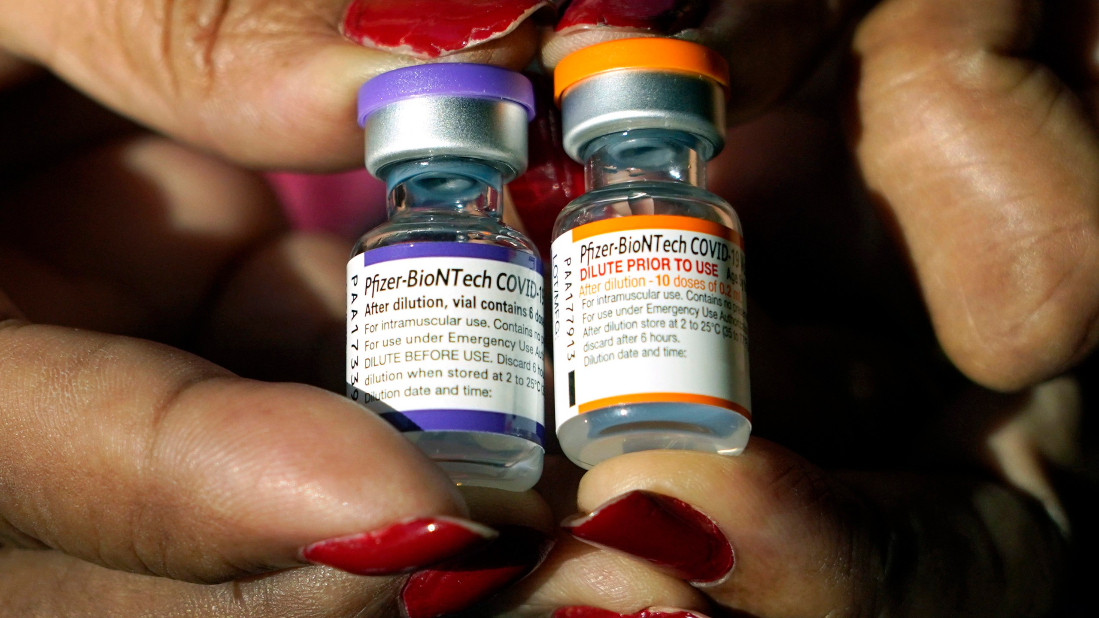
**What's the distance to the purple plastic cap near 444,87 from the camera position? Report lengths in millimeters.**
124mm.

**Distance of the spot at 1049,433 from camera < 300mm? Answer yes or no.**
Yes.

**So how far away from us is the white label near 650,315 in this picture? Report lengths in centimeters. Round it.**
12cm.

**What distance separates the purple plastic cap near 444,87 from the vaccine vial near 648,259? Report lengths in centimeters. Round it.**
2cm.

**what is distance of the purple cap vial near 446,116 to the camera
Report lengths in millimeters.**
124mm.

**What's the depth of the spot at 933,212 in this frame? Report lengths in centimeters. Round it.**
13cm.

